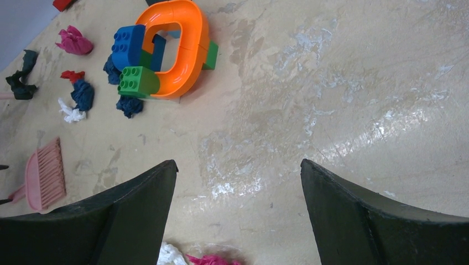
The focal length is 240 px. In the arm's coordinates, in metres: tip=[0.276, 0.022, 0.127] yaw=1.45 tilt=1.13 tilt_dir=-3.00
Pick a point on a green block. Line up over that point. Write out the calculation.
Green block: at (139, 85)
Spot straight below the gripper: (290, 185)
Gap right in the picture ≈ -0.156 m
Gap up in the picture ≈ 0.117 m
Picture right, in the arm's axes = (cos(yaw), sin(yaw)) = (cos(1.45), sin(1.45)) = (0.121, 0.993)
Picture up, in the arm's axes = (-sin(yaw), cos(yaw)) = (-0.993, 0.121)
Move = gap right × picture right + gap up × picture up = -0.156 × (0.121, 0.993) + 0.117 × (-0.993, 0.121) = (-0.135, -0.141) m
Target = tip + move = (0.276, 0.022) + (-0.135, -0.141) = (0.141, -0.119) m
Length of the move = √((-0.135)² + (-0.141)²) = 0.195 m
Lined up before moving (within 0.02 m)? 0.195 ≥ 0.02, so no
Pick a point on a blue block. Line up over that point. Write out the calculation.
Blue block: at (129, 35)
Spot straight below the gripper: (290, 185)
Gap right in the picture ≈ -0.176 m
Gap up in the picture ≈ 0.188 m
Picture right, in the arm's axes = (cos(yaw), sin(yaw)) = (cos(1.45), sin(1.45)) = (0.121, 0.993)
Picture up, in the arm's axes = (-sin(yaw), cos(yaw)) = (-0.993, 0.121)
Move = gap right × picture right + gap up × picture up = -0.176 × (0.121, 0.993) + 0.188 × (-0.993, 0.121) = (-0.208, -0.152) m
Target = tip + move = (0.276, 0.022) + (-0.208, -0.152) = (0.068, -0.130) m
Length of the move = √((-0.208)² + (-0.152)²) = 0.258 m
Lined up before moving (within 0.02 m)? 0.258 ≥ 0.02, so no
